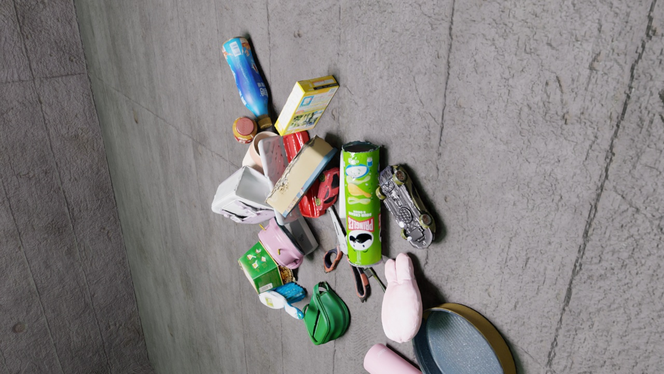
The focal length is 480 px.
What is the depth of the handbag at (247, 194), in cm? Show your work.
Opposite edges: (211, 208), (272, 208)
True size across the line of sight ≈ 15.3 cm
Size in the image = 272 − 211 = 61 px
Distance = focal length × true size / size in the image = 480 × 15.3 / 61 = 120.4 cm
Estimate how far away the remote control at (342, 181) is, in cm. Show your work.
Opposite edges: (341, 150), (342, 218)
True size across the line of sight ≈ 13.7 cm
Size in the image = √((342 − 341)² + (218 − 150)²) = 68 px
Distance = focal length × true size / size in the image = 480 × 13.7 / 68 = 96.7 cm
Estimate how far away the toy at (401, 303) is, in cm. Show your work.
Opposite edges: (402, 252), (401, 343)
True size across the line of sight ≈ 16.7 cm
Size in the image = √((402 − 401)² + (343 − 252)²) = 91 px
Distance = focal length × true size / size in the image = 480 × 16.7 / 91 = 88.1 cm
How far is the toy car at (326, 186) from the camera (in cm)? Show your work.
Opposite edges: (331, 168), (325, 210)
True size across the line of sight ≈ 9.0 cm
Size in the image = √((331 − 325)² + (210 − 168)²) = 42 px
Distance = focal length × true size / size in the image = 480 × 9.0 / 42 = 102.9 cm
